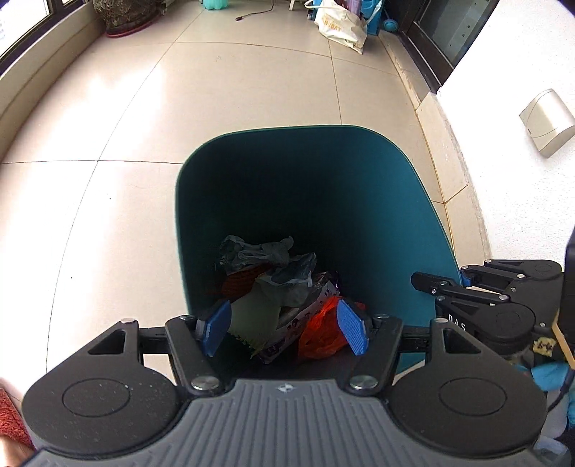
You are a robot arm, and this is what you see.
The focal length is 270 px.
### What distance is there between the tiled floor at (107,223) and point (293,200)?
Approx. 15.1 inches

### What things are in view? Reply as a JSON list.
["bin", "crumpled wrappers and plastic", "tiled floor", "black gripper", "white wall", "plant pot", "white bag"]

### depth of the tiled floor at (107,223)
Approx. 18.0 inches

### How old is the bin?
Can't tell from the photo.

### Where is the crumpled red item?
It is inside the bin, among other trash.

